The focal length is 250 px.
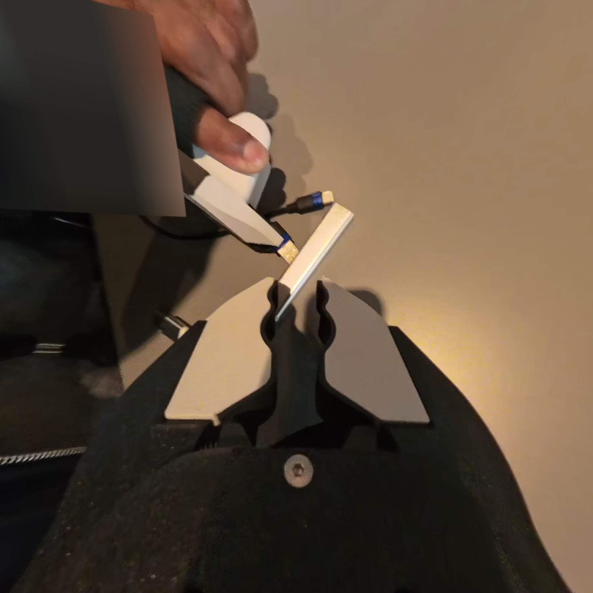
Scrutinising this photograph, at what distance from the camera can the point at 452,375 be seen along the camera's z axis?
0.132 meters

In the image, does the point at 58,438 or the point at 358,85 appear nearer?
the point at 58,438

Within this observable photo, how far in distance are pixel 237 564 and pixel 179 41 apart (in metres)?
0.166

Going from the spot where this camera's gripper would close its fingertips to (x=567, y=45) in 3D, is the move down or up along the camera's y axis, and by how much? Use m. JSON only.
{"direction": "up", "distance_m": 0.135}

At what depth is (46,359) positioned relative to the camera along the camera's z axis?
17.6cm

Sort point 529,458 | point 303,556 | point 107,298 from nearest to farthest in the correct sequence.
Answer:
point 303,556 < point 529,458 < point 107,298

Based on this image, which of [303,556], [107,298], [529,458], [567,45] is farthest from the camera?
[107,298]

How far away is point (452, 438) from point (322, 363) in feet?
0.123

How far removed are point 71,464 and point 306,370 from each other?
6.32 inches

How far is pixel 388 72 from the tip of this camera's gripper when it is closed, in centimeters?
16.7

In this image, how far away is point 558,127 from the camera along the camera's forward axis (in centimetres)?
13.6

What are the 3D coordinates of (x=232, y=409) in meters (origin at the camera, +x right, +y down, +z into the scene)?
(-0.017, 0.029, 0.065)

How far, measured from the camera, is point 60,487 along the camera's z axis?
14.9cm

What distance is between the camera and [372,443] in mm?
58

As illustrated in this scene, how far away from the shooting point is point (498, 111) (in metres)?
0.148

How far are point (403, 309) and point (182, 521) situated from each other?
135 mm

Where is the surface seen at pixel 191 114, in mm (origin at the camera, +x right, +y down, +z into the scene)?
(-49, -85, 117)

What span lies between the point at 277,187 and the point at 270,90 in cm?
9.1

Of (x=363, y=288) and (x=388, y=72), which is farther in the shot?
(x=388, y=72)

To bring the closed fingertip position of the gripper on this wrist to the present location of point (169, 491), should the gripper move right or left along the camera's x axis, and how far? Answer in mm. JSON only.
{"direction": "left", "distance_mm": 24}

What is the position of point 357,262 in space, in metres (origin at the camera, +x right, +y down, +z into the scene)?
(0.039, -0.022, 0.159)

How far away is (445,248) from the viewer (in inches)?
5.68

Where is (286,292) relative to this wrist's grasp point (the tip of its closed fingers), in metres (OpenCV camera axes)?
(-0.007, 0.006, 0.017)

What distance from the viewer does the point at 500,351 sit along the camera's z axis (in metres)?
0.127

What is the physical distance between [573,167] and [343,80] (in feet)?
0.511

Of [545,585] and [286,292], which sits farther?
[286,292]

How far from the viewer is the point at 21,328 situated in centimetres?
17.4
